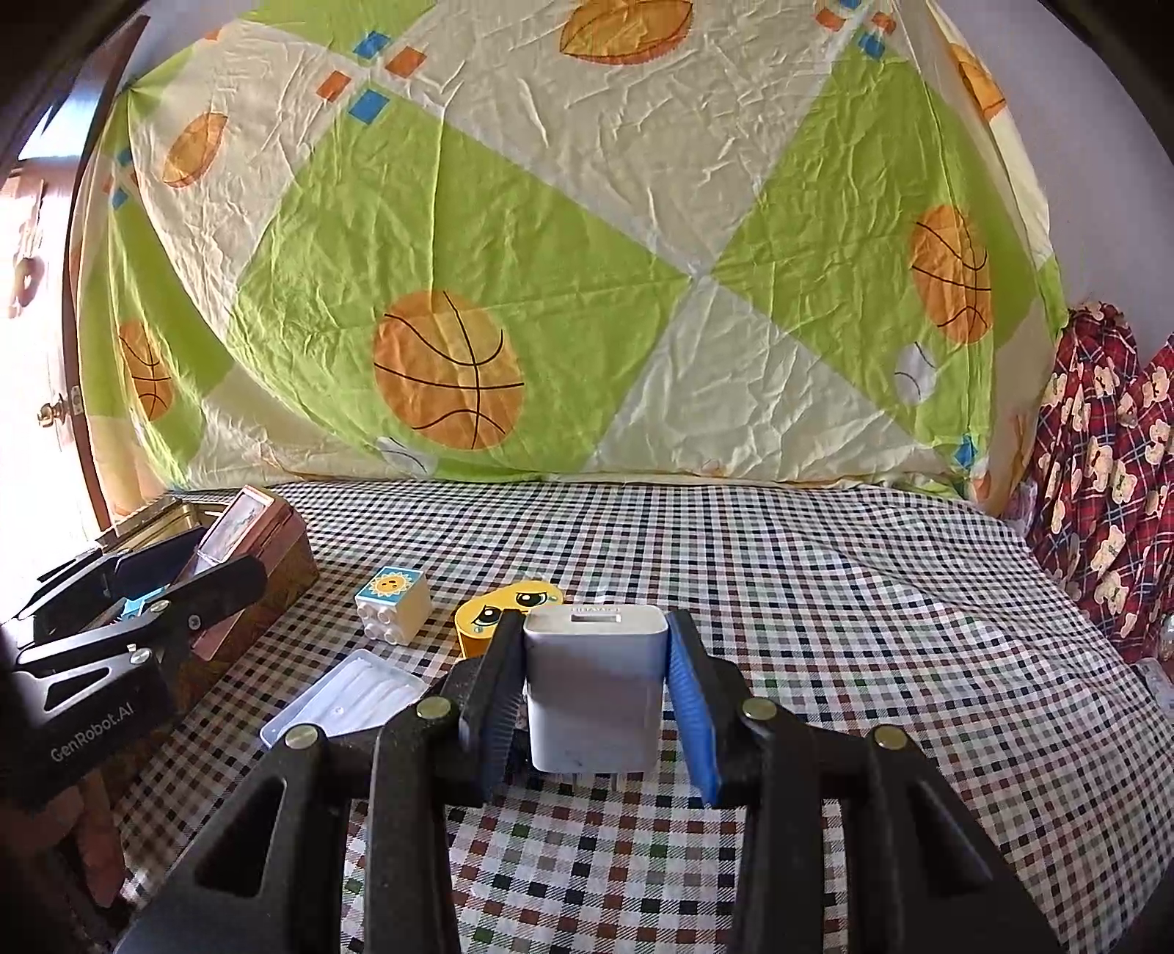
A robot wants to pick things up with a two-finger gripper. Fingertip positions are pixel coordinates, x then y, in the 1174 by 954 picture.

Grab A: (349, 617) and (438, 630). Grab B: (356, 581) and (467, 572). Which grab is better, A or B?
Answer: A

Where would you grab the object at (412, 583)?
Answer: [[343, 615], [456, 614]]

